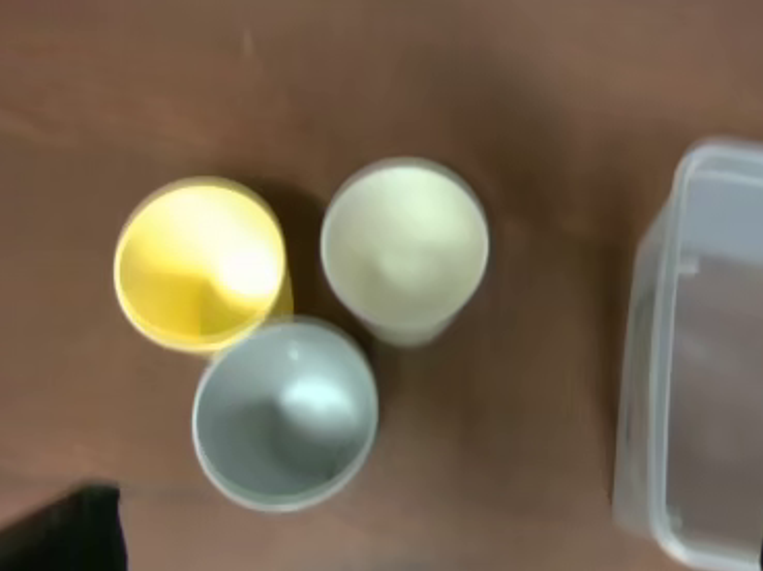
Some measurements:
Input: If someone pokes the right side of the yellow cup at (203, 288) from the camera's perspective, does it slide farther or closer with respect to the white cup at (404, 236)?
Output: Farther
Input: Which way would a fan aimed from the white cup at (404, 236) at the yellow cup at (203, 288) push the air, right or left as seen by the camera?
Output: Left
